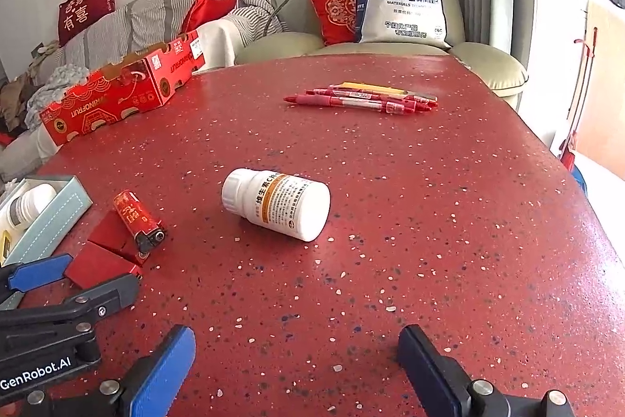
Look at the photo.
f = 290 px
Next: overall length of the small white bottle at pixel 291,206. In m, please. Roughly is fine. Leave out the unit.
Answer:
0.06
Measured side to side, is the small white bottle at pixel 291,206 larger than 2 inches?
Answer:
no
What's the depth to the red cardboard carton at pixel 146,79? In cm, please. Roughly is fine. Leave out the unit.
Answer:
34
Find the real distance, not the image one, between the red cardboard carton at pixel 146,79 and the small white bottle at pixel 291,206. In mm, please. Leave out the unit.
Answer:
387
